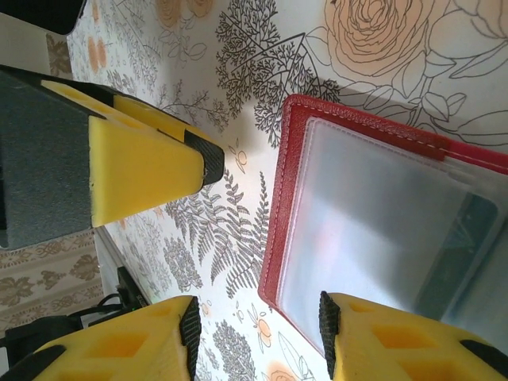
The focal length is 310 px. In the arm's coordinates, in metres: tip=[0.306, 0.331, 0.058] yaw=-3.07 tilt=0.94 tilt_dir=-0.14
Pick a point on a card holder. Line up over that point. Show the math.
Card holder: at (386, 220)
Spot straight below the gripper: (336, 270)
Gap right in the image ≈ 0.018 m
Gap up in the image ≈ 0.025 m
Image right, in the arm's axes = (cos(yaw), sin(yaw)) = (cos(-3.07), sin(-3.07)) = (-0.997, -0.072)
Image up, in the arm's axes = (-sin(yaw), cos(yaw)) = (0.072, -0.997)
Move = gap right · image right + gap up · image up = 0.018 · (-0.997, -0.072) + 0.025 · (0.072, -0.997) = (-0.016, -0.026) m
Target = tip + move = (0.306, 0.331) + (-0.016, -0.026) = (0.290, 0.305) m
Length of the move = √((-0.016)² + (-0.026)²) = 0.031 m
Lined up before moving (within 0.02 m)? 0.031 ≥ 0.02, so no
